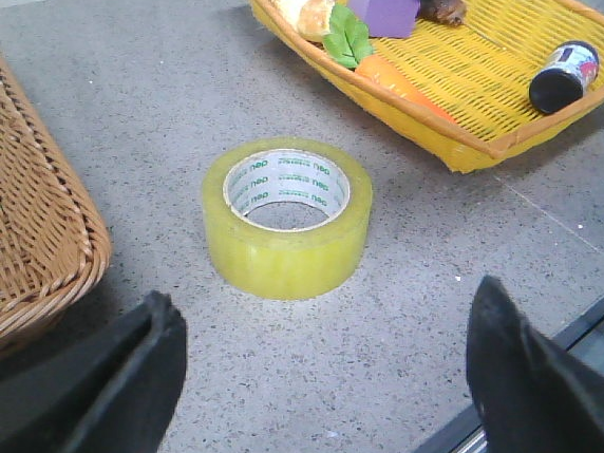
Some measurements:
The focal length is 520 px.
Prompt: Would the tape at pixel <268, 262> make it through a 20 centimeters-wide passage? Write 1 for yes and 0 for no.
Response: 1

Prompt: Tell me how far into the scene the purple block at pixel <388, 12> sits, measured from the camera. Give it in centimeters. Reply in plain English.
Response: The purple block at pixel <388, 12> has a depth from the camera of 55.6 centimeters.

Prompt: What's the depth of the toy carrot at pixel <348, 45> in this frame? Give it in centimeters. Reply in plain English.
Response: From the look of it, the toy carrot at pixel <348, 45> is 49.1 centimeters from the camera.

